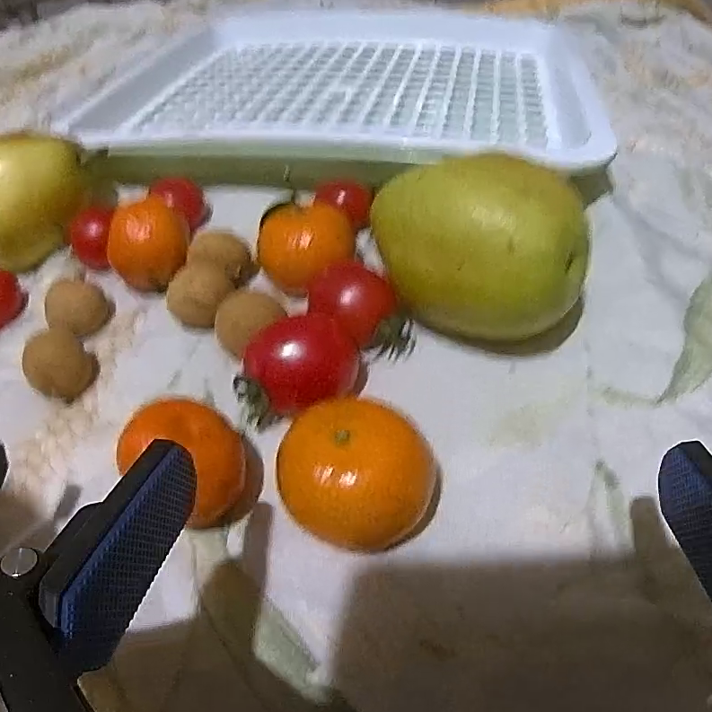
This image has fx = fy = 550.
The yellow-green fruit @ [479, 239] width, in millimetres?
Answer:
approx. 66 mm
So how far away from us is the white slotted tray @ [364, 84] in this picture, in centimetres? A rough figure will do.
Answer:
approx. 36 cm
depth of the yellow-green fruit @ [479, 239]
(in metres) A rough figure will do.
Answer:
approx. 0.16 m
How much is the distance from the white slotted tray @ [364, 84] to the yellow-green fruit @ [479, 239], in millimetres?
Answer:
approx. 243 mm
